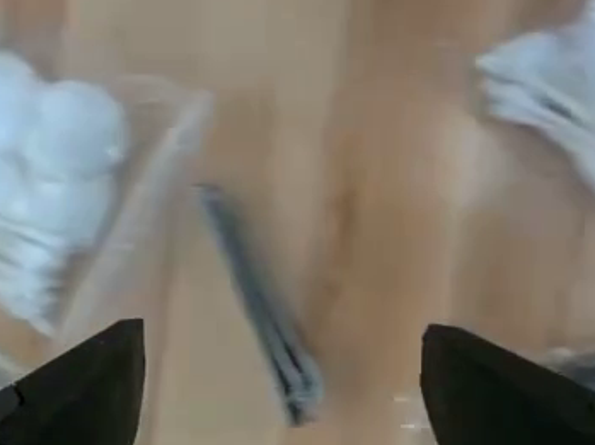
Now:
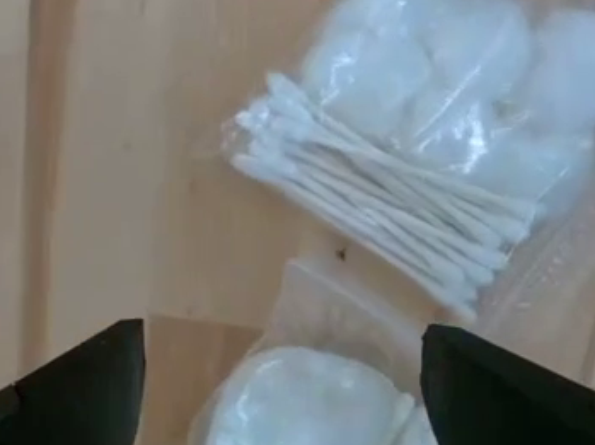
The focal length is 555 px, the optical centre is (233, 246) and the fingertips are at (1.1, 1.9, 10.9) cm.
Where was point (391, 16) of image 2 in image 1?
out of view
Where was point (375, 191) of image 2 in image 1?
out of view
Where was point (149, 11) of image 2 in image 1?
out of view
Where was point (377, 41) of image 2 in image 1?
out of view
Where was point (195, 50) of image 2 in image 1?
out of view
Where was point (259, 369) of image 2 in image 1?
out of view
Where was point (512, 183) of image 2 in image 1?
[37, 219]
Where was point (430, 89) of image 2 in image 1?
out of view
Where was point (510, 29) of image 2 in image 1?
[21, 97]
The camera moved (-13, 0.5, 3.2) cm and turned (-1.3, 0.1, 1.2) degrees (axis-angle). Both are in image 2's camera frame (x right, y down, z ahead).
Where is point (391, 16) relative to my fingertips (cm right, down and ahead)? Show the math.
In image 1: out of view, so can't triangulate
Depth by eye: about 13.0 cm
Right of the camera = (x - centre x) * depth / focal length = (391 - 233) * 13.0 / 555 = 3.7 cm
Down from the camera = (y - centre y) * depth / focal length = (16 - 246) * 13.0 / 555 = -5.4 cm
From the fingertips = (right, down, depth) - fingertips = (3.7, -5.4, 13.0) - (1.1, 1.9, 10.9) = (2.6, -7.3, 2.1) cm
Between the fingers? no
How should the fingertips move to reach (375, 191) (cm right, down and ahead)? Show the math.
In image 1: out of view, so can't triangulate
Depth by eye: about 14.0 cm
Right of the camera = (x - centre x) * depth / focal length = (375 - 233) * 14.0 / 555 = 3.6 cm
Down from the camera = (y - centre y) * depth / focal length = (191 - 246) * 14.0 / 555 = -1.4 cm
From the fingertips = (right, down, depth) - fingertips = (3.6, -1.4, 14.0) - (1.1, 1.9, 10.9) = (2.5, -3.3, 3.1) cm
Between the fingers? no
